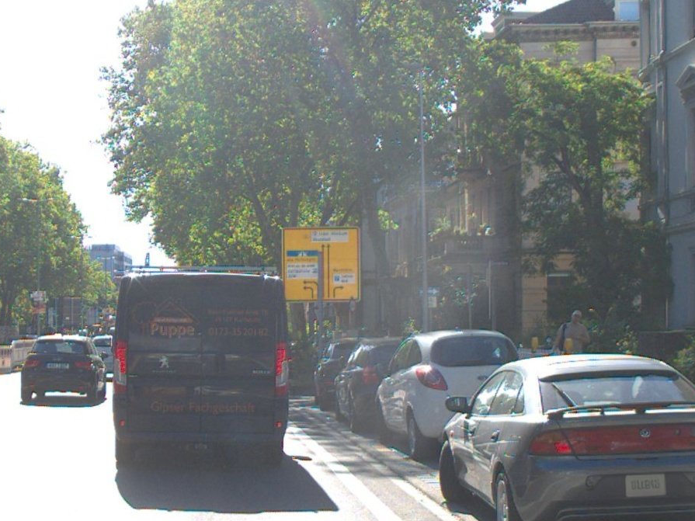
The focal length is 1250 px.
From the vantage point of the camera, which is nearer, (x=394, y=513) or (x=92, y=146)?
(x=394, y=513)

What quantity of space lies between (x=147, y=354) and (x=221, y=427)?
1.13 m

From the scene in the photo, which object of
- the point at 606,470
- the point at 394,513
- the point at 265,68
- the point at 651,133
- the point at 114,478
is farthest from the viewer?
the point at 651,133

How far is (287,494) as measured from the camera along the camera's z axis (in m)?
12.2

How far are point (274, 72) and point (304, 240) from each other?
1989 centimetres

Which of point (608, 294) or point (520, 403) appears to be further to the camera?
point (608, 294)

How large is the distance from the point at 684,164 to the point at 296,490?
2571cm

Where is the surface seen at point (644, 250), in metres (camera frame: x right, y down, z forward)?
(8.29, -0.25, 36.16)

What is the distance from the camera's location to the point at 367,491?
12481mm

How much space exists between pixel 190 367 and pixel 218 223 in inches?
1590

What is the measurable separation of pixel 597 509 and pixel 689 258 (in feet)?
92.2

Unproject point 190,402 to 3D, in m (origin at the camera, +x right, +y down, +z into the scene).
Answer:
(-1.73, 1.50, 13.73)

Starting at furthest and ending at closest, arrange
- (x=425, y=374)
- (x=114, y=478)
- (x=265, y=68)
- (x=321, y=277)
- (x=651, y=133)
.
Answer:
1. (x=321, y=277)
2. (x=651, y=133)
3. (x=265, y=68)
4. (x=425, y=374)
5. (x=114, y=478)

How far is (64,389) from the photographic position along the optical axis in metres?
26.5

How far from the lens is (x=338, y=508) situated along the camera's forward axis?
11.2 m

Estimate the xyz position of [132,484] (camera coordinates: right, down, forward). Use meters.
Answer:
(-2.21, 2.19, 12.68)

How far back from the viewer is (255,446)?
13737mm

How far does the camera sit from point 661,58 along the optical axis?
122 ft

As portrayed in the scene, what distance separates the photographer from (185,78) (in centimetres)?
3678

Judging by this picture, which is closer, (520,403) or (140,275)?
(520,403)

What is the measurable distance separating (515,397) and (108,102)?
4974 cm

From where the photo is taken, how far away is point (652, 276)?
121ft

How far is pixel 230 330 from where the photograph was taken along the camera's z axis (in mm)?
13821
